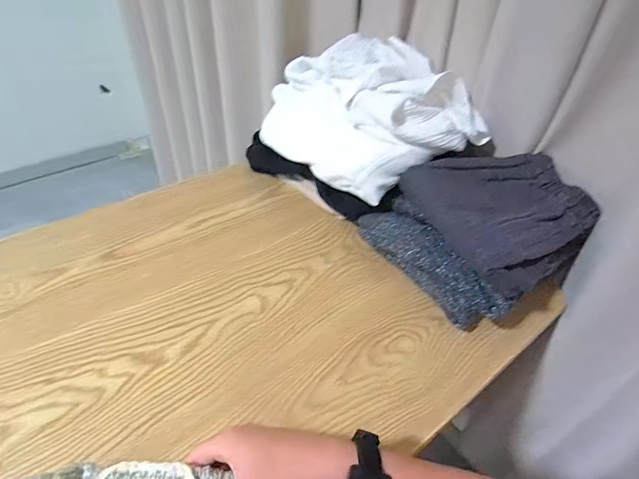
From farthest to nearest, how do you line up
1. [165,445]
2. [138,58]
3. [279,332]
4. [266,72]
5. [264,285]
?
1. [138,58]
2. [266,72]
3. [264,285]
4. [279,332]
5. [165,445]

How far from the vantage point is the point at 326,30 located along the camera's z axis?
2.566 ft

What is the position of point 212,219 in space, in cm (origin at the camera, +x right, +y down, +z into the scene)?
(-18.2, -3.4, 67.7)

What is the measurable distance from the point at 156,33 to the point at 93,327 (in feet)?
3.108

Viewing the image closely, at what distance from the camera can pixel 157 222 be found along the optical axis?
66.6cm

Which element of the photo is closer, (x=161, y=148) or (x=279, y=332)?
(x=279, y=332)

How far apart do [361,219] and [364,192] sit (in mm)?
53

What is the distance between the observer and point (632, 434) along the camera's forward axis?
2.051 ft

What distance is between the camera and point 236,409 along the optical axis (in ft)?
1.452

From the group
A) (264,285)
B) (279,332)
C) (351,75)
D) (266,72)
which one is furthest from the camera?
(266,72)

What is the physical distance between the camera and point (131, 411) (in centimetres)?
43.6

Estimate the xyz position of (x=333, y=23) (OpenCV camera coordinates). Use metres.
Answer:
(0.027, -0.420, 0.771)

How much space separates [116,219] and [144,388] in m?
0.321

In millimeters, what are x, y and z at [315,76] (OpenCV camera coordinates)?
(-6, -289, 701)

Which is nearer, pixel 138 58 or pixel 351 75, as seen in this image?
pixel 351 75

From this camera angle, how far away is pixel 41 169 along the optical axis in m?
1.829

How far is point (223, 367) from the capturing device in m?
0.480

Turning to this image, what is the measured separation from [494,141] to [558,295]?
26.0cm

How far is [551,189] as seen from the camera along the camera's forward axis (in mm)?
557

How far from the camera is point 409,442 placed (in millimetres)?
438

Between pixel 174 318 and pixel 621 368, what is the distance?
689 mm

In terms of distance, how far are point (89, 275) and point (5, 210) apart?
1.525m

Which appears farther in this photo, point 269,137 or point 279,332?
point 269,137
